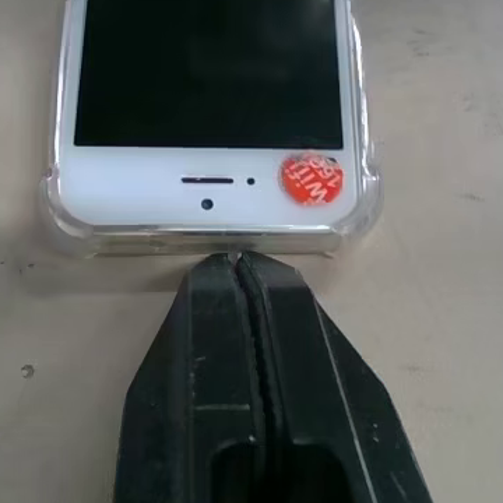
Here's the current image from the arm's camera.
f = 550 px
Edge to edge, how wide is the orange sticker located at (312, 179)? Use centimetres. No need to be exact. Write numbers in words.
one centimetre
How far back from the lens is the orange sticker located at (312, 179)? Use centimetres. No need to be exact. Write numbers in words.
ten centimetres
